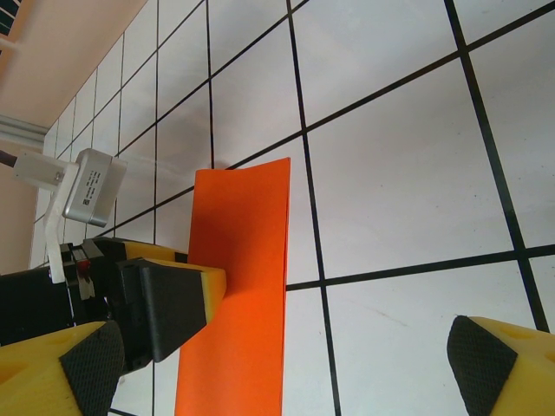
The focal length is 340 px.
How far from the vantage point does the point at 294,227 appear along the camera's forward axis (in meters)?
0.22

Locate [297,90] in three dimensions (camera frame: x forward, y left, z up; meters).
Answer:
(0.240, -0.014, 0.085)

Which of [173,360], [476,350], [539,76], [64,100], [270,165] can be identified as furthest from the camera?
[64,100]

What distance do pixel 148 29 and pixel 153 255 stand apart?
1.087 ft

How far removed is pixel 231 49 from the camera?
11.91 inches

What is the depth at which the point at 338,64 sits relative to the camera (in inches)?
8.58

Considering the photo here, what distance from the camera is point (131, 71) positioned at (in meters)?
0.46

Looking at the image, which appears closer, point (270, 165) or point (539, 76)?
point (539, 76)

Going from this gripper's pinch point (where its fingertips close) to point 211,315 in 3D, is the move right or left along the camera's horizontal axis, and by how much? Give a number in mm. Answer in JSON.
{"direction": "left", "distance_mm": 44}

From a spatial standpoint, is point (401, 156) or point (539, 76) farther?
point (401, 156)

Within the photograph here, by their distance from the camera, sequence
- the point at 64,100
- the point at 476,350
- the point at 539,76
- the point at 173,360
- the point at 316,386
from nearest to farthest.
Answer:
the point at 476,350 → the point at 539,76 → the point at 316,386 → the point at 173,360 → the point at 64,100

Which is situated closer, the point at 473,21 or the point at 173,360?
the point at 473,21

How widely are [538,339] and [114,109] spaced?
52.7cm

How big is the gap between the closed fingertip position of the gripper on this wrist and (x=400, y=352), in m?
0.10

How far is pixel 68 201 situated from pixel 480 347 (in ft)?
0.65

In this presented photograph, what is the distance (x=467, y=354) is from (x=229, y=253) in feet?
0.63

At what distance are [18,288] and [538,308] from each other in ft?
0.82

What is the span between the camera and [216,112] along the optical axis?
0.30 meters

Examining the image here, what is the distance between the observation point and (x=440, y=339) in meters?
0.15

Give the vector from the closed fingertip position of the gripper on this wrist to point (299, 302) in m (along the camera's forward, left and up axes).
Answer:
(0.118, -0.012, -0.021)

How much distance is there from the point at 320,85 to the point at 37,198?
740 millimetres

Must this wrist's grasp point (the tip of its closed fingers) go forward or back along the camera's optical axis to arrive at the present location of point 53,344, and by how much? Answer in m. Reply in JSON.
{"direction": "back", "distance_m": 0.017}

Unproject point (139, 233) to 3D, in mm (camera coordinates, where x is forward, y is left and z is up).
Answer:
(373, 151, -24)

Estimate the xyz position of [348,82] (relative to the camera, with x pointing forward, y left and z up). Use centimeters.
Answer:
(21.0, -4.4, 8.0)

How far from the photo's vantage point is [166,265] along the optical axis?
0.20m

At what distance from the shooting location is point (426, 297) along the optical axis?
161 mm

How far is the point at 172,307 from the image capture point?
0.20 meters
